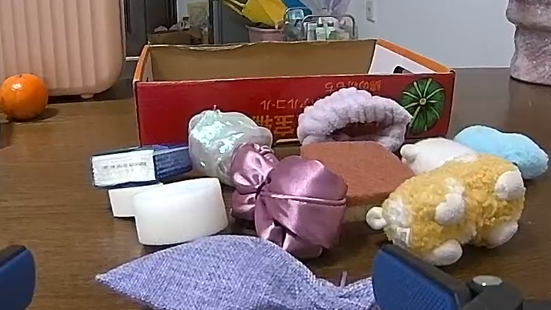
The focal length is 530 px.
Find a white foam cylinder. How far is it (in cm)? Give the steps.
Location: (186, 210)
Opposite edges: (135, 221), (224, 203)
Size in the image = √((224 − 135)² + (221 − 203)²) = 91 px
Actual size ≈ 5.6 cm
Distance from the camera = focal length × actual size ÷ size in the image = 530 × 5.6 ÷ 91 = 32.6 cm
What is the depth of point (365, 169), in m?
0.375
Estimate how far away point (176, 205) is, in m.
0.321
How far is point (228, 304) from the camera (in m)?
0.227
